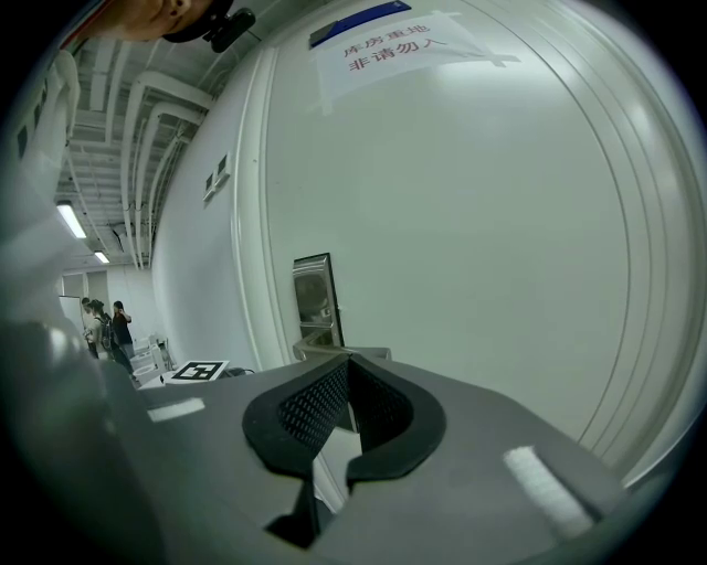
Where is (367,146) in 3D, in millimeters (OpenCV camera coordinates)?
(18, -179, 188)

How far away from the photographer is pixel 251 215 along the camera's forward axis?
0.970 feet

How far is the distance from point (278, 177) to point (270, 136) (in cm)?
12.6

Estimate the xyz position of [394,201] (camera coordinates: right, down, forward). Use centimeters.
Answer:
(4.9, -9.3, 18.3)

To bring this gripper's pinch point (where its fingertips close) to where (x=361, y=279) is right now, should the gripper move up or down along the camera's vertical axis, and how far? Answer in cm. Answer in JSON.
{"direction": "up", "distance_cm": 5.3}

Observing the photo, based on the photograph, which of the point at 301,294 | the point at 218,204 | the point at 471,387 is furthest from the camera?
the point at 218,204

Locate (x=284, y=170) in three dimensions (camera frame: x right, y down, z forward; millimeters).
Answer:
(-124, -196, 255)

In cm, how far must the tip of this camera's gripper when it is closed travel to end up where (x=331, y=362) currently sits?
1.4

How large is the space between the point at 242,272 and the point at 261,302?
7.8 centimetres

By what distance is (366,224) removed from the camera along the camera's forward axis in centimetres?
20.2

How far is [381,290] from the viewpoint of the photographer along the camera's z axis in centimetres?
20.2

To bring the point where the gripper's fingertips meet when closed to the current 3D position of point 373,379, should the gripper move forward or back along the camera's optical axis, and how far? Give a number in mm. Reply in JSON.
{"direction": "back", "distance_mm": 28}

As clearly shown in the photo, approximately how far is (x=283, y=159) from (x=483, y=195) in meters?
0.32

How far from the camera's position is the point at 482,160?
134mm

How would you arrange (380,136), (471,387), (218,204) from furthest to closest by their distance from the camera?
1. (218,204)
2. (380,136)
3. (471,387)

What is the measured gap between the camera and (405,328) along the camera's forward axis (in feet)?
0.64

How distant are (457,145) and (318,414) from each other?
274 millimetres

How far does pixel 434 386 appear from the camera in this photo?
0.219 feet

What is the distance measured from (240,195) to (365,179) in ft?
0.93

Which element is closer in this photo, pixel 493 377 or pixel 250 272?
pixel 493 377

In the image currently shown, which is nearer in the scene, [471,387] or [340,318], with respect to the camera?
[471,387]

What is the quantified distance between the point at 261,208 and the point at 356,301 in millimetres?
262

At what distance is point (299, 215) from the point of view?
246 mm

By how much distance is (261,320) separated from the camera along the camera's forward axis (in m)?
0.31

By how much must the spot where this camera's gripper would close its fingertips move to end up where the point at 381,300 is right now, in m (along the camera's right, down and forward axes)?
(0.042, -0.027, 0.097)

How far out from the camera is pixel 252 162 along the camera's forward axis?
28.8 centimetres

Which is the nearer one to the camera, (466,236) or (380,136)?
(466,236)
